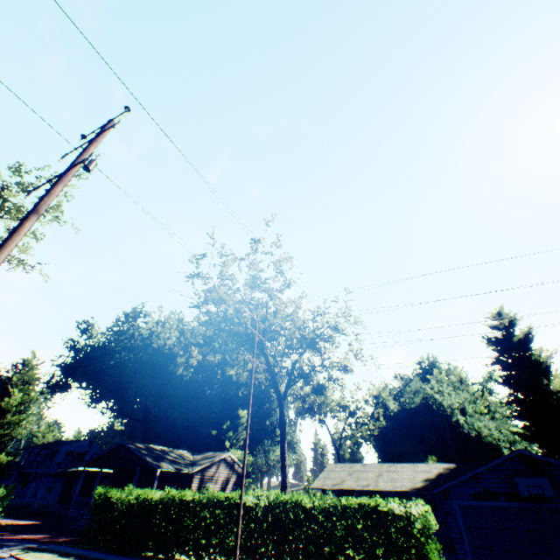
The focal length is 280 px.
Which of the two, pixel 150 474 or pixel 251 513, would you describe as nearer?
pixel 251 513

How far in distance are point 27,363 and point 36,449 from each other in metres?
22.1

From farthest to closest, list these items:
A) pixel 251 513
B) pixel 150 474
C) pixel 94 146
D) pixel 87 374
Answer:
pixel 87 374
pixel 150 474
pixel 251 513
pixel 94 146

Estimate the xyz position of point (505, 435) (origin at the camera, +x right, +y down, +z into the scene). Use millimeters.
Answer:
(37066, 25550, 46062)

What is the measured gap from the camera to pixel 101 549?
54.7 ft

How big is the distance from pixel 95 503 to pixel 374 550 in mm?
17487

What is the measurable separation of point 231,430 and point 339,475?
29935 millimetres

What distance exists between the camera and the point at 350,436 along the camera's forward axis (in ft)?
143

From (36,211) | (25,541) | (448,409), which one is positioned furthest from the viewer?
(448,409)

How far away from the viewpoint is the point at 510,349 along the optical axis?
35.5 m

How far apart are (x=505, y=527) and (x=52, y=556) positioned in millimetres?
24977

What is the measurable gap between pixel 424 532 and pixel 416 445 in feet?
165

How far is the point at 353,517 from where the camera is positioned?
12.0 meters

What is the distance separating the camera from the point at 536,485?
16672mm

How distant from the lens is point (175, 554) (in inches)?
606

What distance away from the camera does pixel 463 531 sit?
17125 millimetres

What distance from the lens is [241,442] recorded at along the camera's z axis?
52.0m

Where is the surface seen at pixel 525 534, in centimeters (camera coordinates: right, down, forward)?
(1411, 1461, 1609)

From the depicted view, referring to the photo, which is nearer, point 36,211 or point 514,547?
point 36,211

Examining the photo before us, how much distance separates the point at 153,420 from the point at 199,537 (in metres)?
45.5

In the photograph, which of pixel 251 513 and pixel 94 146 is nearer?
pixel 94 146

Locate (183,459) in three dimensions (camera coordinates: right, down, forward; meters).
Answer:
(-10.45, 19.43, 30.25)

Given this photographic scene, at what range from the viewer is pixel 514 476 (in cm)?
1725
